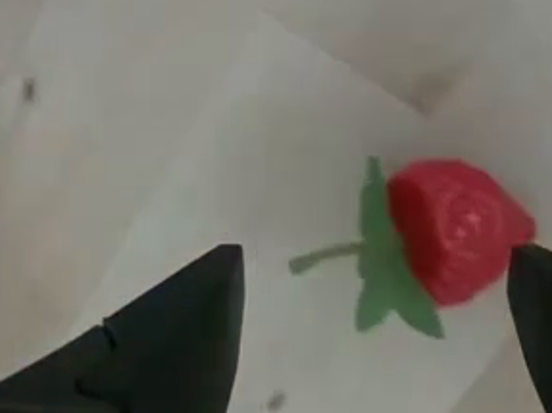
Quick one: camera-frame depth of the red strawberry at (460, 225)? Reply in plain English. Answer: It's 5.0 inches away.
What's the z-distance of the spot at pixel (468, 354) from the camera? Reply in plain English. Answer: That's 6.0 inches.
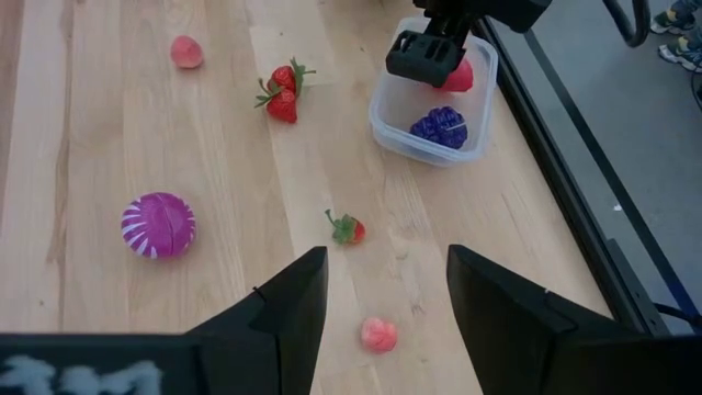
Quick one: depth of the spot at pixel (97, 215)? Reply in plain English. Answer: It's 12.3 inches away.
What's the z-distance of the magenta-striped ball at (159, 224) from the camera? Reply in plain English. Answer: That's 11.0 inches.
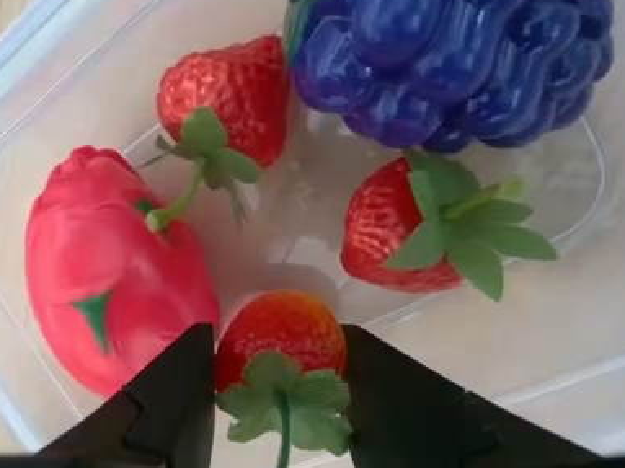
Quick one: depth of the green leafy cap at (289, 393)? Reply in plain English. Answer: It's 3.6 inches away.
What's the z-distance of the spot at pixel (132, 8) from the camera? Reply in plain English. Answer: That's 5.3 inches.
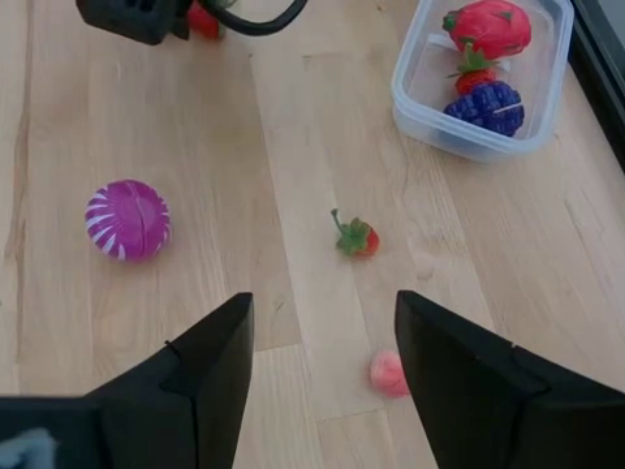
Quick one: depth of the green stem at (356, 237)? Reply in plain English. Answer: It's 12.2 inches away.
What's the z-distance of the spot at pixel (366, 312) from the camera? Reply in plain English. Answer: That's 12.0 inches.
